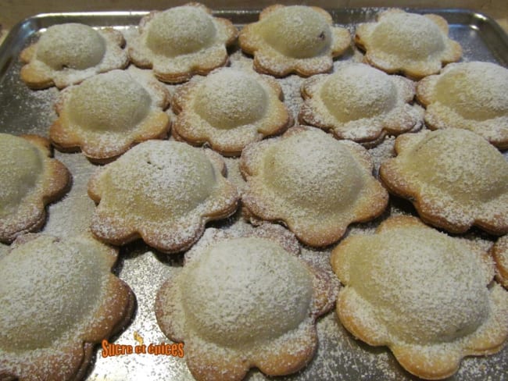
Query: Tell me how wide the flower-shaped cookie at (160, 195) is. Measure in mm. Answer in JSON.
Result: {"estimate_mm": 72}
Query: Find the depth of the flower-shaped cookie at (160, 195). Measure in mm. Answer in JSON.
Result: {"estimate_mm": 325}
